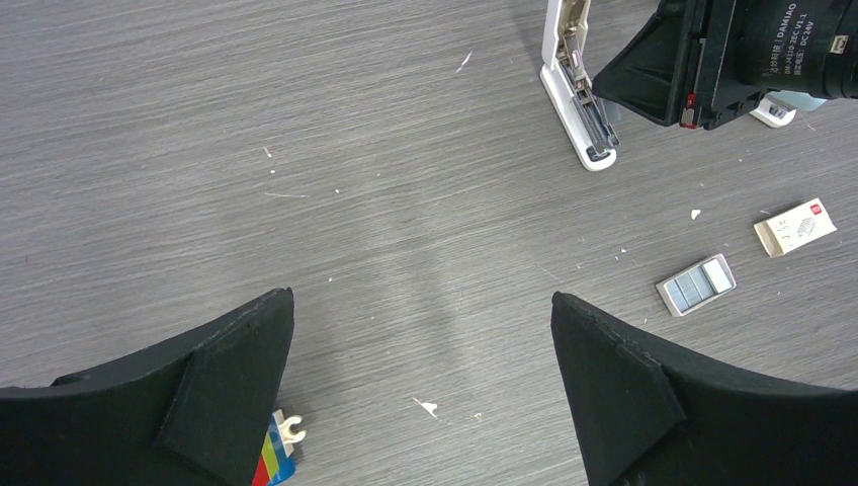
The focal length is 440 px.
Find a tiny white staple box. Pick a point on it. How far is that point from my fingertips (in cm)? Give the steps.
Where the fingertips would meet: pixel (421, 298), depth ≈ 14.9 cm
Tiny white staple box: pixel (802, 225), depth ≈ 36.4 cm
Forward = object depth - fingertip depth = 36.4 - 14.9 = 21.5 cm
Right of the fingertips ≈ 31.7 cm
Down from the fingertips ≈ -3.5 cm
Total distance = √(forward² + right² + down²) = √(21.5² + 31.7² + (-3.5)²) = 38.5 cm
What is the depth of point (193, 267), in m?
0.35
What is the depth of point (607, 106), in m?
0.37
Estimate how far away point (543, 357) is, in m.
0.35
